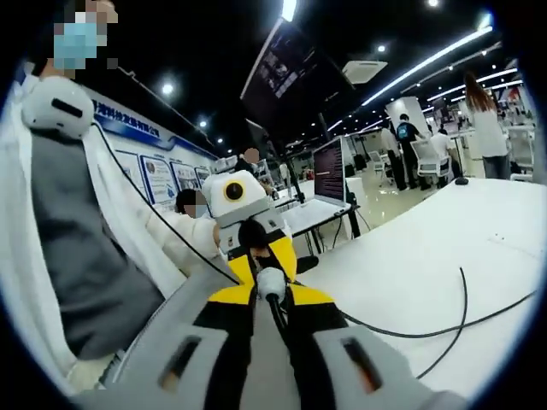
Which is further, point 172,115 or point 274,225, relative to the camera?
point 172,115

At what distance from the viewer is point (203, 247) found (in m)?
0.33

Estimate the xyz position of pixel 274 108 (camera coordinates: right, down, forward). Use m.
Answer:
(0.005, -0.444, 0.732)

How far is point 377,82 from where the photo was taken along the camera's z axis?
312.7cm

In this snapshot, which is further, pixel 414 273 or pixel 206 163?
pixel 206 163

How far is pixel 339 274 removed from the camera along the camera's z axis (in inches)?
18.71

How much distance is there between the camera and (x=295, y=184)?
1559 millimetres

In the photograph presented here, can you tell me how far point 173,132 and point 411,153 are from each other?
14.324ft

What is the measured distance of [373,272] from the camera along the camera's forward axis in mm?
416

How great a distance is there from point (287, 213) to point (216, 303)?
2.466ft

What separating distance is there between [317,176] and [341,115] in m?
5.43

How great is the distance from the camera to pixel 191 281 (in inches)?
10.21

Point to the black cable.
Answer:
[277, 315]

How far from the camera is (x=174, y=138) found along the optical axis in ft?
8.53

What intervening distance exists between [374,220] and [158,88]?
12.082 feet

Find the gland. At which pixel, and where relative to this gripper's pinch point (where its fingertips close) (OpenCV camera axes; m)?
[271, 284], offset (-0.006, -0.006, -0.006)

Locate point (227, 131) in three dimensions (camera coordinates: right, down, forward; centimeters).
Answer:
(-121.7, -198.4, 438.4)

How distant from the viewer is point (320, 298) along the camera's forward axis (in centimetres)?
8.4

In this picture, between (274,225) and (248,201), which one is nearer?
(274,225)
